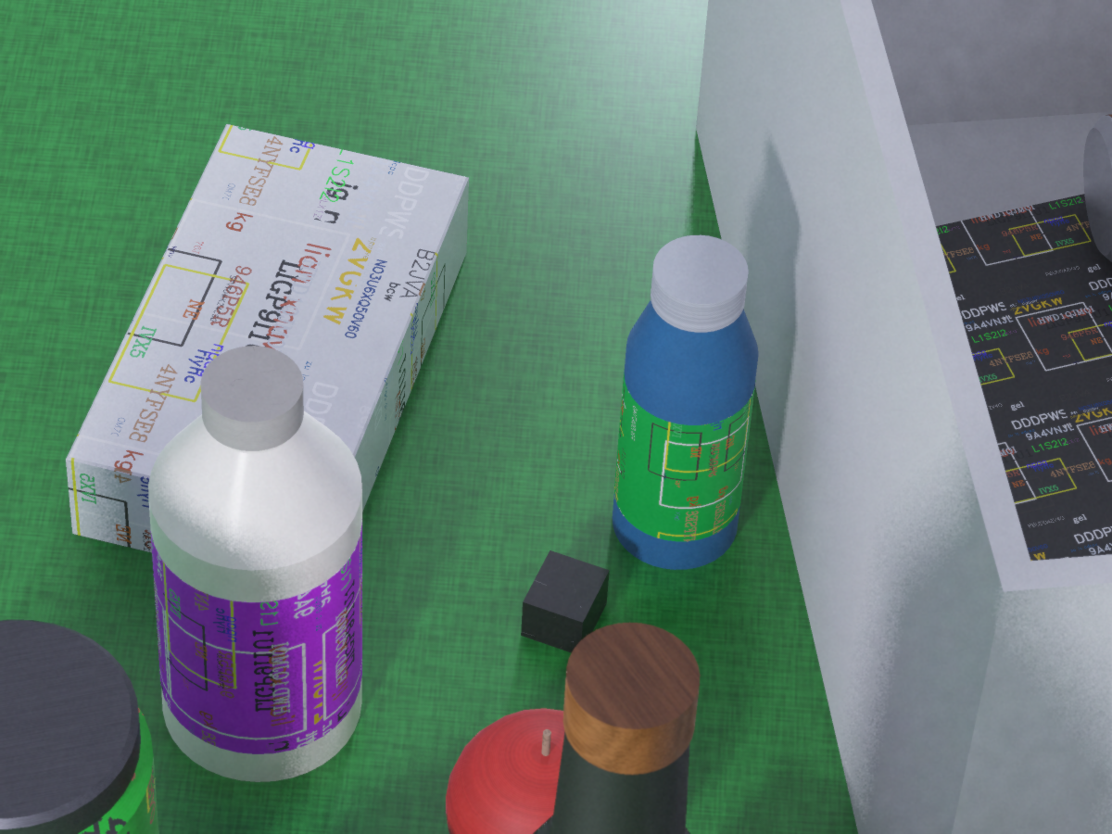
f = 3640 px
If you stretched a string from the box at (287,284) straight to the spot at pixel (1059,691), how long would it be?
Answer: 373mm
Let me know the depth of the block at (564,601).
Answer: 1188mm
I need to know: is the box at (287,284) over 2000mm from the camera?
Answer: no
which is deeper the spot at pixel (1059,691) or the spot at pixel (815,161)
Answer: the spot at pixel (815,161)
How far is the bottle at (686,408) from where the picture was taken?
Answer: 1161mm
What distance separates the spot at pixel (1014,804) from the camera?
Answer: 1013mm
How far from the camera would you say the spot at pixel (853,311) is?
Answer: 1100mm
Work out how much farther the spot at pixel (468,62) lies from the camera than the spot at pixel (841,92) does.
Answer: 288mm
